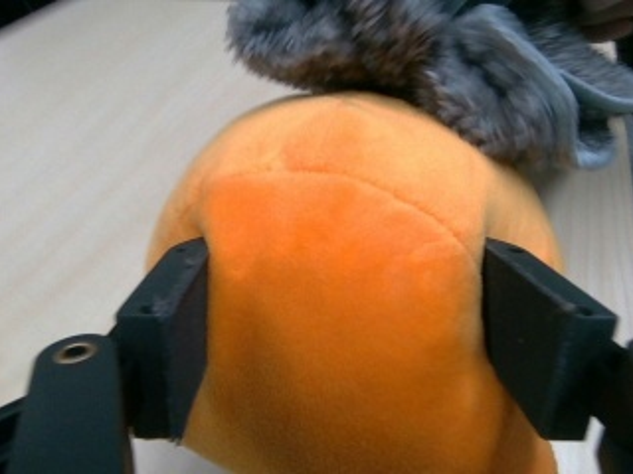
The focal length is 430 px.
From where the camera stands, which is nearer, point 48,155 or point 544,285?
point 544,285

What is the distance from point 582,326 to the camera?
0.07 m

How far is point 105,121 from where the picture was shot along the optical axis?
0.32 meters

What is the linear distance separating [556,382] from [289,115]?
74 millimetres

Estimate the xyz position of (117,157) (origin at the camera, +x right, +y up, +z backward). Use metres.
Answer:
(-0.134, 0.054, -0.285)

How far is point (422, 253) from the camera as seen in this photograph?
82 mm

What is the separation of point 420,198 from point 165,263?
0.05m

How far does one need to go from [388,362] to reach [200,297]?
0.124 feet

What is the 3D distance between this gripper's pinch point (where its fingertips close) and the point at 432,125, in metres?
0.05

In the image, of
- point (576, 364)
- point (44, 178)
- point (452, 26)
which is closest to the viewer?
point (576, 364)

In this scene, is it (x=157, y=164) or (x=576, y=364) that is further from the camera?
(x=157, y=164)

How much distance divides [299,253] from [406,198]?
24 mm

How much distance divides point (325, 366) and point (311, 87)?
0.286ft

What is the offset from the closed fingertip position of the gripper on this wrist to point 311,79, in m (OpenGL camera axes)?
(-0.008, 0.054, -0.014)

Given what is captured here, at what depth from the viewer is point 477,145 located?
0.13 metres

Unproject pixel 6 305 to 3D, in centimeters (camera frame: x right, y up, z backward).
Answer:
(-15.3, -3.4, -20.7)

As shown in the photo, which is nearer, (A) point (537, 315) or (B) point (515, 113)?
(A) point (537, 315)

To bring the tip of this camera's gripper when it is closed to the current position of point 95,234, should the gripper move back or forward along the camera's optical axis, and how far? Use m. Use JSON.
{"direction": "forward", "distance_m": 0.123}

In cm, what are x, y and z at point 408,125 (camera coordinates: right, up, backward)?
(2.4, 2.9, -11.4)

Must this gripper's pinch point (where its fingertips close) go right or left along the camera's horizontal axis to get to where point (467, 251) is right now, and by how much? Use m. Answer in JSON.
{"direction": "right", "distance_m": 0.024}

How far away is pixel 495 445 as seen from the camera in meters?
0.08

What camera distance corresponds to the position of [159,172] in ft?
0.88

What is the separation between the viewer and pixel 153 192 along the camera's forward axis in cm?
25.7

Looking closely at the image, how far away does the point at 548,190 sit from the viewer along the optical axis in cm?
23.7

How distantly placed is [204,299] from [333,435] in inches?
1.44

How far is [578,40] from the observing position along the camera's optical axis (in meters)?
0.15

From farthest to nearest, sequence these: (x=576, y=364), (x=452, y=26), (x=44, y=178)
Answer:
(x=44, y=178) > (x=452, y=26) > (x=576, y=364)
